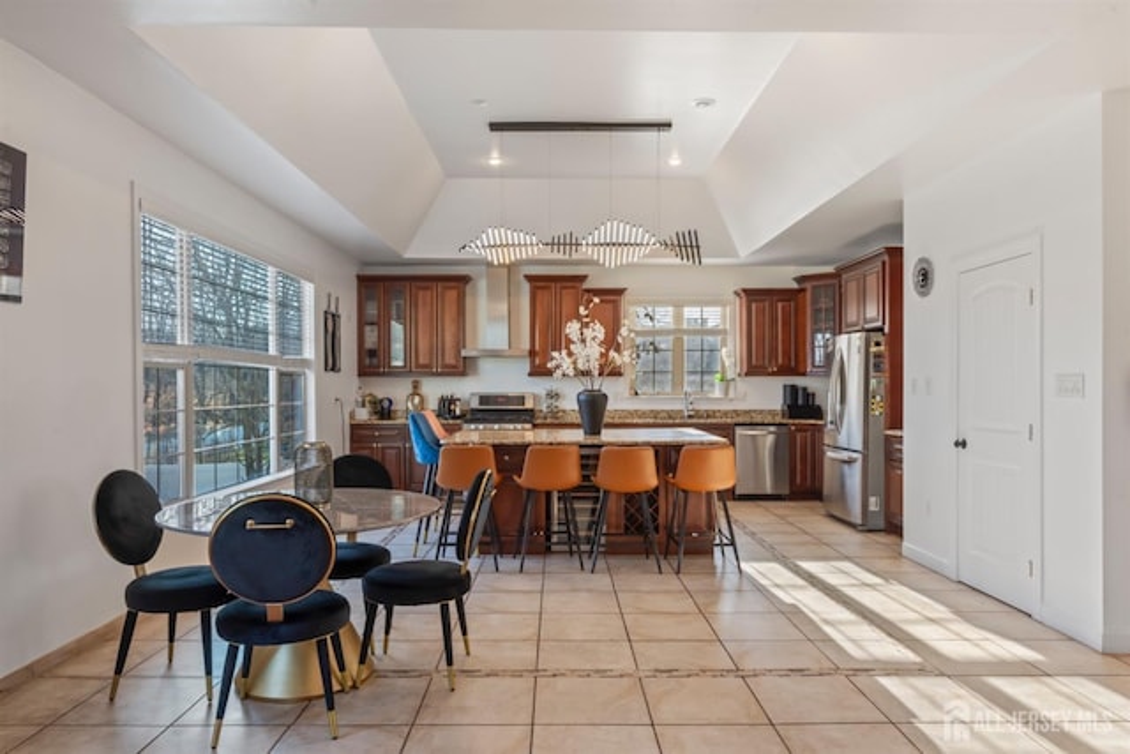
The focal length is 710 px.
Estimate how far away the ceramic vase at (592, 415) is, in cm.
557.8
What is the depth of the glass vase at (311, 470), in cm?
327.3
